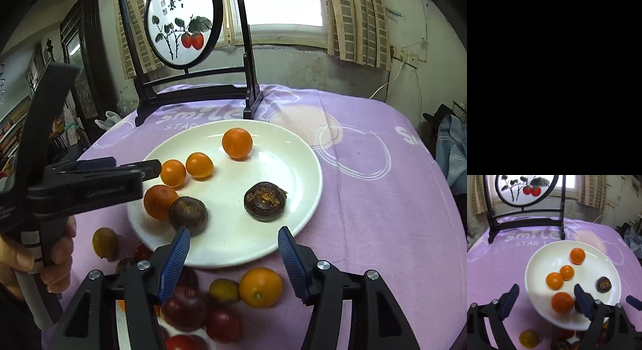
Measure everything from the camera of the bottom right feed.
Q: what depth is the orange mandarin at (562, 302) at
Give it in cm. No need to be exact.
A: It's about 13 centimeters away.
Q: Work out which of the spot at pixel (593, 294) and the spot at pixel (569, 322) is closer to the camera.
A: Looks like the spot at pixel (569, 322).
Q: Along the viewing direction, how far away is the spot at pixel (506, 262) (cm)? No need to be exact.
A: Estimated at 23 centimeters.
Q: Quick one: the spot at pixel (478, 275) or the spot at pixel (568, 316), which is farther out from the camera?
A: The farther one is the spot at pixel (478, 275).
Q: the spot at pixel (538, 322) further than 30 centimeters from cam
A: no
Q: I want to know how far the orange mandarin at (562, 302) is from the spot at pixel (569, 322). Give it in cm. No need to be exact.
A: Around 5 centimeters.
